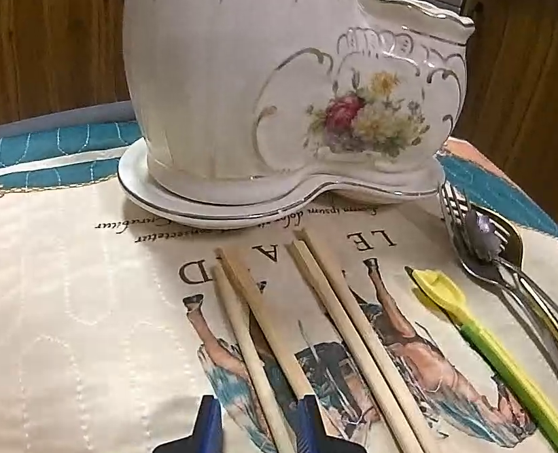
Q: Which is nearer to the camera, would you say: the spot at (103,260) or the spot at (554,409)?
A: The spot at (554,409) is closer to the camera.
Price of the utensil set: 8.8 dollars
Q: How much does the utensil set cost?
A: The utensil set costs 8.8 dollars.
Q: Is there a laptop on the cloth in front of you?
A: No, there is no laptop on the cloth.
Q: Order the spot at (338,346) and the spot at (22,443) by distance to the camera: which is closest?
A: Closer: the spot at (22,443)
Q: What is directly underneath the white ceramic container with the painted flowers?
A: The container stands on a white ceramic saucer-like base with a thin dark rim line.
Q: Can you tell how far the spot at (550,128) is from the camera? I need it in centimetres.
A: 48.7 centimeters, roughly.
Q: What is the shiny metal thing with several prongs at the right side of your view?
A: A fork
